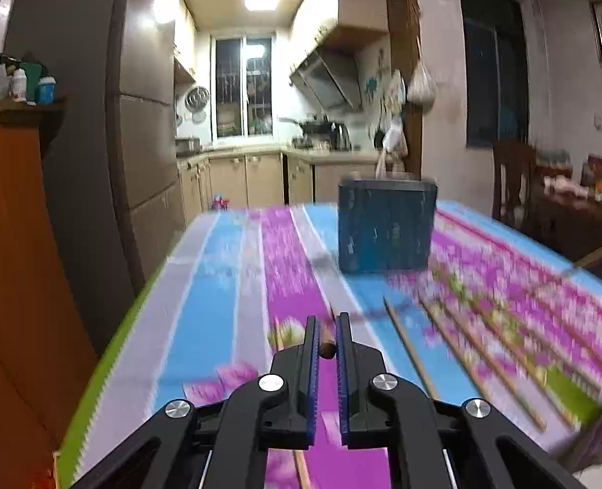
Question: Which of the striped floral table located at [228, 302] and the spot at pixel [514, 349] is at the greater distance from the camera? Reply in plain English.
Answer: Of the striped floral table located at [228, 302] and the spot at pixel [514, 349], the one sitting further away is the striped floral table located at [228, 302].

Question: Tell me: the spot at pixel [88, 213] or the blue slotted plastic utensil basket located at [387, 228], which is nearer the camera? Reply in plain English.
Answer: Comparing the spot at pixel [88, 213] with the blue slotted plastic utensil basket located at [387, 228], the nearer to the camera is the blue slotted plastic utensil basket located at [387, 228].

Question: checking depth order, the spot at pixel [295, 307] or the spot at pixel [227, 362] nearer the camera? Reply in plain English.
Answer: Between the spot at pixel [295, 307] and the spot at pixel [227, 362], the one closer to the camera is the spot at pixel [227, 362].

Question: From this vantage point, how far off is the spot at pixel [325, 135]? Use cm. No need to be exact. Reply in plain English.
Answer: From where the picture was taken, the spot at pixel [325, 135] is about 229 centimeters away.

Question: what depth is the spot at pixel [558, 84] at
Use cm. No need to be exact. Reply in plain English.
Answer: In camera coordinates, the spot at pixel [558, 84] has a depth of 152 centimeters.

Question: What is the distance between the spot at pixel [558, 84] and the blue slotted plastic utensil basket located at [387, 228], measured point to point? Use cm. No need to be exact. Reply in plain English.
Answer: The vector from the spot at pixel [558, 84] to the blue slotted plastic utensil basket located at [387, 228] has a length of 255 centimeters.

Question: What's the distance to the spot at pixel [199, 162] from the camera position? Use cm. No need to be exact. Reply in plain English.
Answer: From where the picture was taken, the spot at pixel [199, 162] is about 246 centimeters away.

